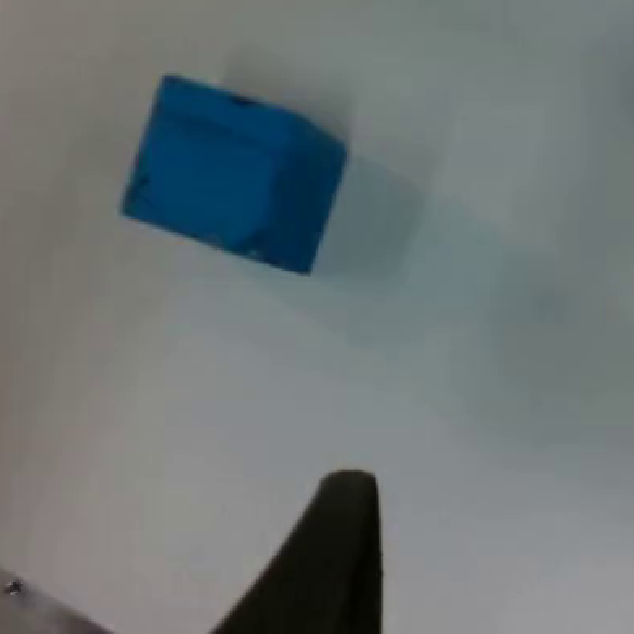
The width of the blue block near (235,172) is 4.8 centimeters.
The object referred to as the blue block near (235,172) is roughly 6.7 centimeters long.
The blue block near (235,172) appears at a camera distance of 31.1 centimeters.
